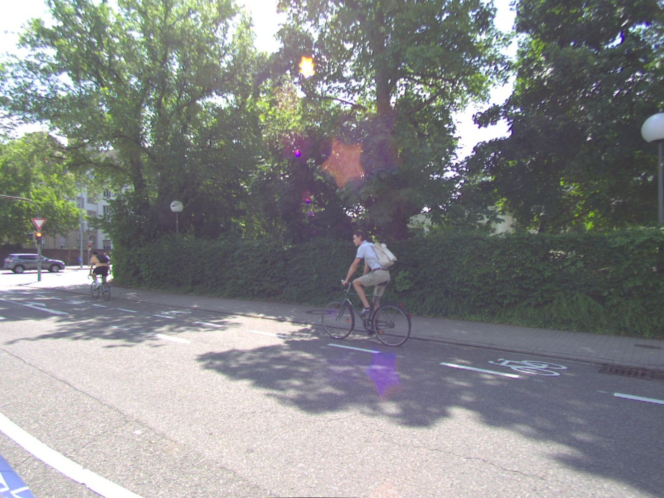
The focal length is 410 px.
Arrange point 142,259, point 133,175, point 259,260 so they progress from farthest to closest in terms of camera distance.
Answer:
point 133,175
point 142,259
point 259,260

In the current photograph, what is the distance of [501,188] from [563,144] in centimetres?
300

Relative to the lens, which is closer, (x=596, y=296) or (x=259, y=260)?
(x=596, y=296)

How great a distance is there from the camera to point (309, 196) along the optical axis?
41.4ft

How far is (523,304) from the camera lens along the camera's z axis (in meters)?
8.73

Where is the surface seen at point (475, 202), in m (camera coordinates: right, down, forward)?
(3.76, -1.20, 11.04)

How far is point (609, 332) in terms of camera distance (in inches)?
303

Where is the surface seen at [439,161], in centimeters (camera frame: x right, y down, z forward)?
(278, -222, 1087)

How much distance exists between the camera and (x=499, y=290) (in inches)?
357

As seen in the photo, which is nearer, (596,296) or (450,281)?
(596,296)

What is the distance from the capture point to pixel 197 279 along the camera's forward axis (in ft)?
52.7

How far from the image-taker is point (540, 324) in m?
8.39

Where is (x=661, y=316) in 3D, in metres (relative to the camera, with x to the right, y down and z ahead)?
(5.69, 1.14, 7.43)

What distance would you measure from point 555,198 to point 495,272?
3.67m

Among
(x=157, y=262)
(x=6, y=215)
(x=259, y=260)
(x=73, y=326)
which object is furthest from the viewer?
(x=6, y=215)

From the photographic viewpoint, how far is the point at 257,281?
1385 cm

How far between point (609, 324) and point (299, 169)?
27.6 ft

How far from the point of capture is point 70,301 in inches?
595

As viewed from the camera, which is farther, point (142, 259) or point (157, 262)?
point (142, 259)

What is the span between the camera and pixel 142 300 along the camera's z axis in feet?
48.6

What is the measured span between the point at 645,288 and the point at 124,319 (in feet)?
36.5

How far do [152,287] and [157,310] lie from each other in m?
6.52

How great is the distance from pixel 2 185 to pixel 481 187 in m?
61.3
